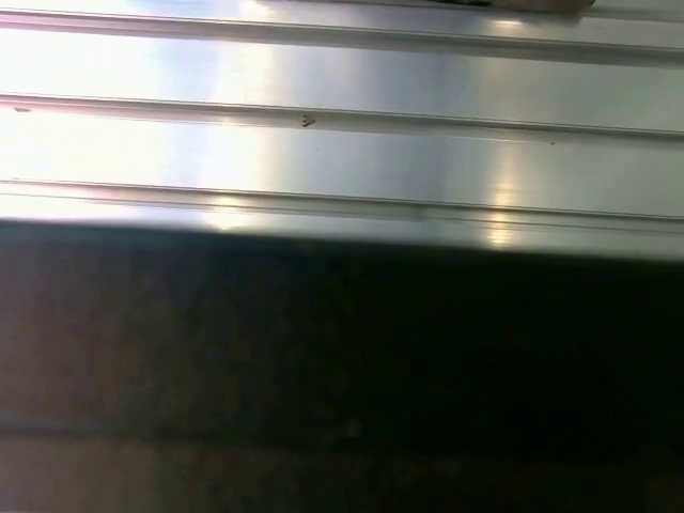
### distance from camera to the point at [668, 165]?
0.195 meters

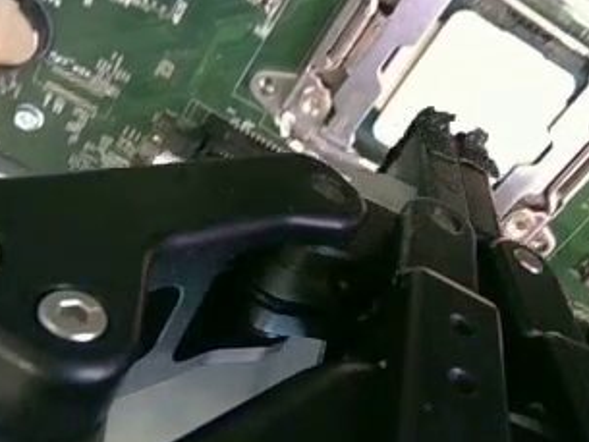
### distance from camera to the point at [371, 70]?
0.195 meters

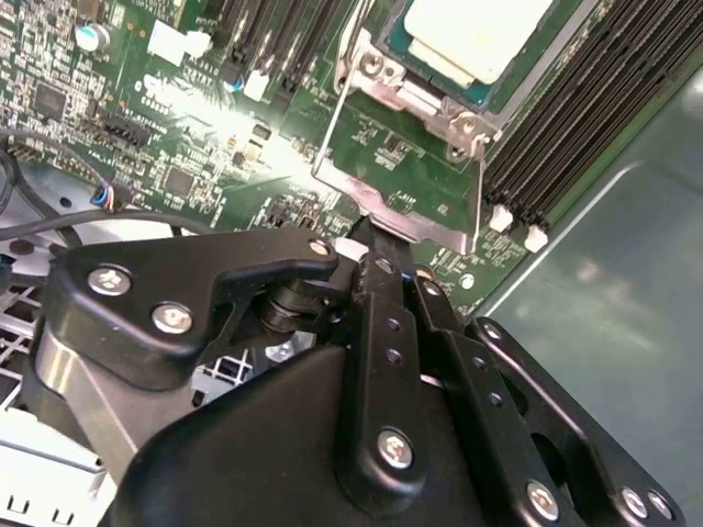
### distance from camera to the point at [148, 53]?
0.168 meters

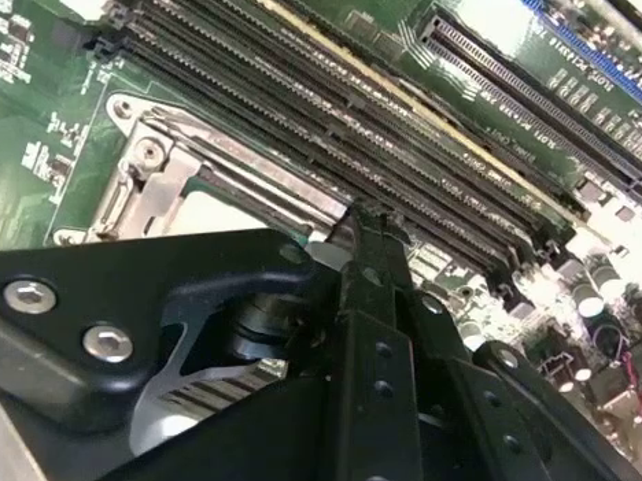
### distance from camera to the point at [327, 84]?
0.151 meters

